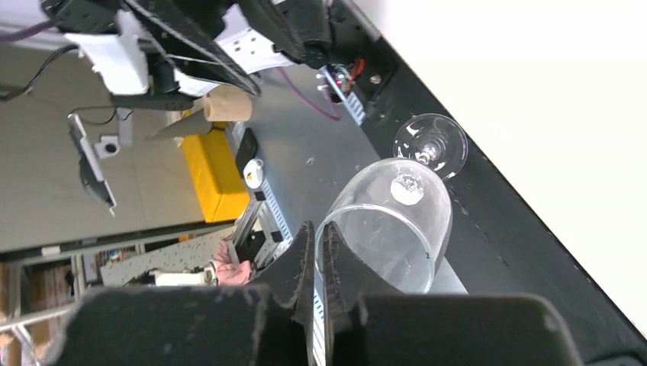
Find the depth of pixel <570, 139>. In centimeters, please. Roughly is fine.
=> 32
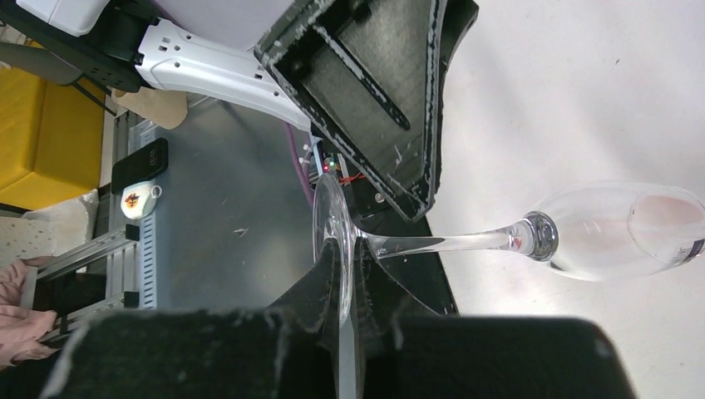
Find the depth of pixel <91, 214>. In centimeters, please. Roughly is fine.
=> 202
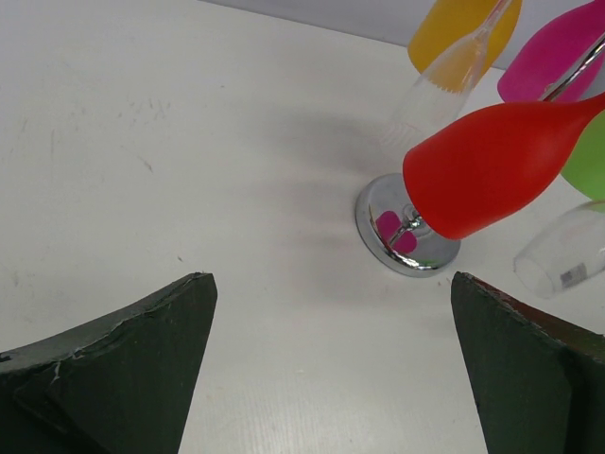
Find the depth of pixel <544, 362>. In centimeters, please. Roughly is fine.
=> 8
